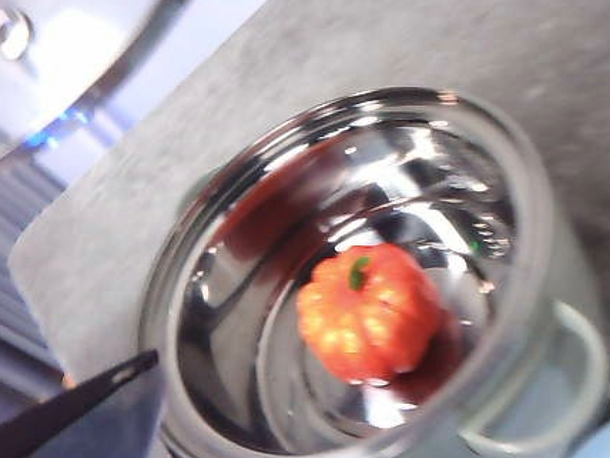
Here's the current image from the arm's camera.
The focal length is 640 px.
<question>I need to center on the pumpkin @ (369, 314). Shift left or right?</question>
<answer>Left</answer>
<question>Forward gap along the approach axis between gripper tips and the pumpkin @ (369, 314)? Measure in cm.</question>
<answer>19.2 cm</answer>
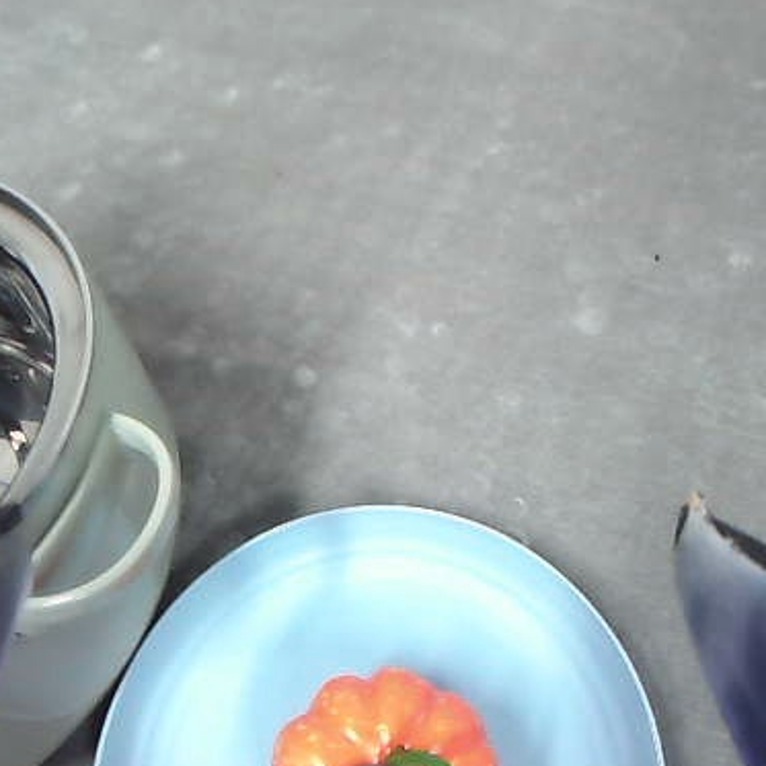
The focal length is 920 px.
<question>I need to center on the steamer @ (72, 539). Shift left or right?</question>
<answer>Left</answer>
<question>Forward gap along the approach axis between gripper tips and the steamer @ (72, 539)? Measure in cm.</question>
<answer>13.7 cm</answer>
